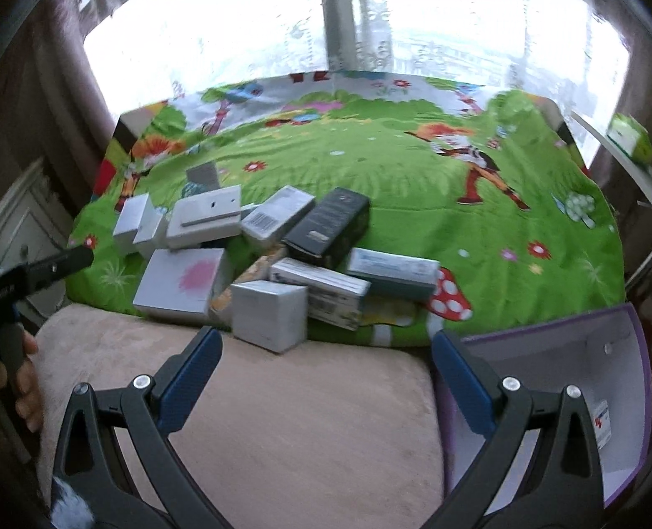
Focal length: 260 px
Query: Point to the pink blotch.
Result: (184, 284)
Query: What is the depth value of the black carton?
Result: It's 21.2 cm away.
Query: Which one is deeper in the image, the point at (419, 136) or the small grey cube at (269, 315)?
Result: The point at (419, 136), by depth.
